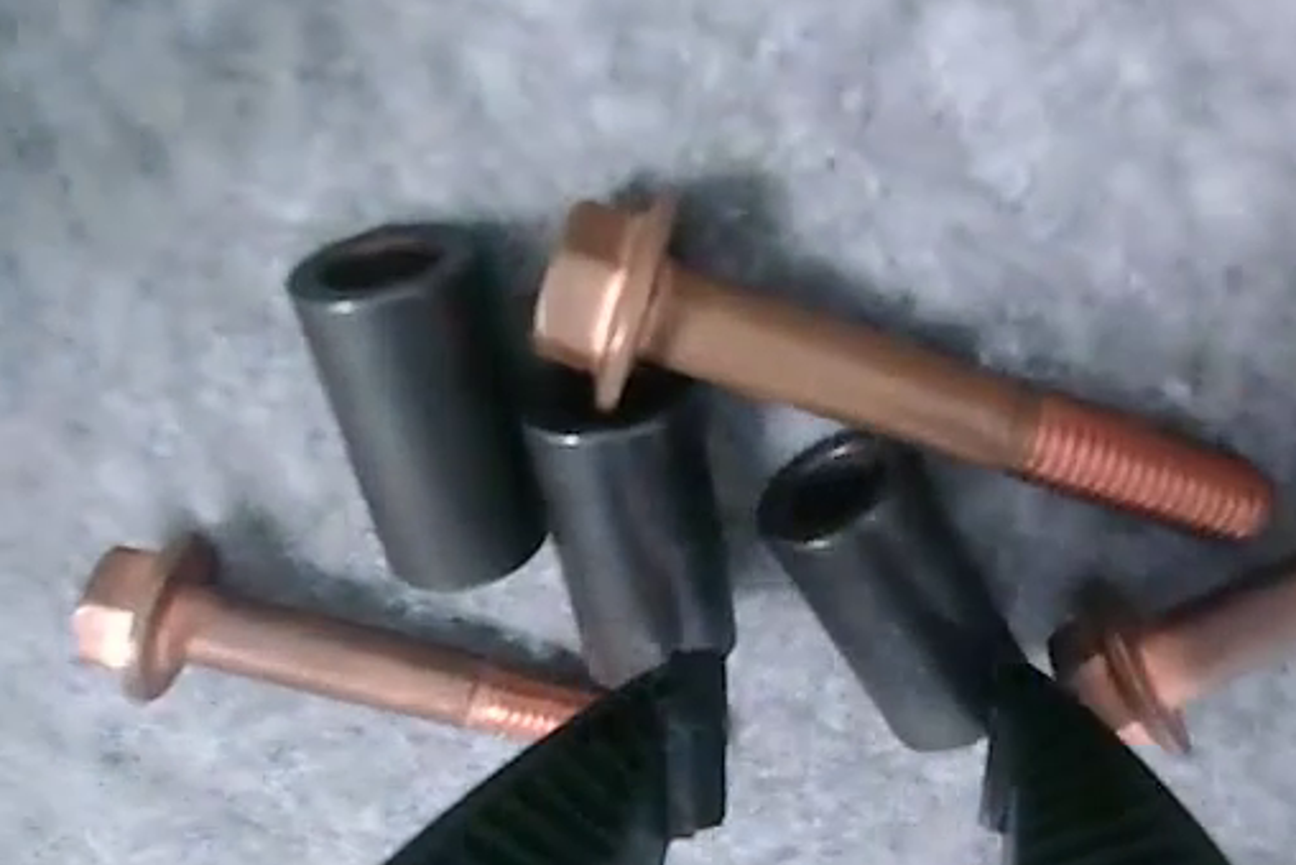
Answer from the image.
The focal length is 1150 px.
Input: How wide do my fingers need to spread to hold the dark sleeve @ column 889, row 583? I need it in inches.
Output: 0.7 inches
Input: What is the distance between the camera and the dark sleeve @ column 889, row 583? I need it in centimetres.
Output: 11.7 centimetres
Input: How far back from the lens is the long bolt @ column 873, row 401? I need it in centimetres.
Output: 11.1 centimetres
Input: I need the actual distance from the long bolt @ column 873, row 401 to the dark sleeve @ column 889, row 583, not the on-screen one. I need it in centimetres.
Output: 1.9 centimetres
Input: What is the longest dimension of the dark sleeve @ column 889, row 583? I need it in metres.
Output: 0.036 metres
